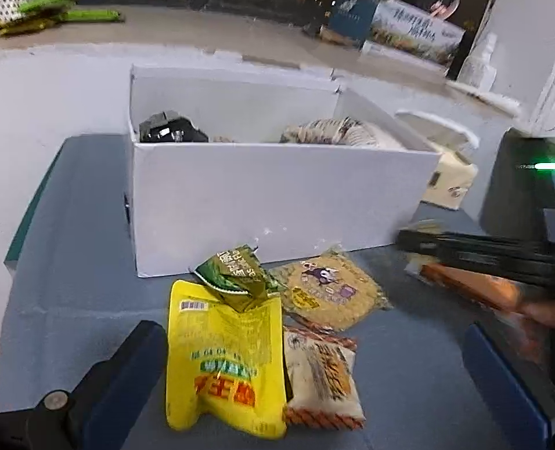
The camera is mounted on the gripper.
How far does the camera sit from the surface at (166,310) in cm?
26.2 centimeters
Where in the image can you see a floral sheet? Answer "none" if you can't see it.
none
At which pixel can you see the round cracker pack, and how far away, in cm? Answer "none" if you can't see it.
(328,291), 28.9 centimeters
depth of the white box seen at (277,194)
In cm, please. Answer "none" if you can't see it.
27.9 centimeters
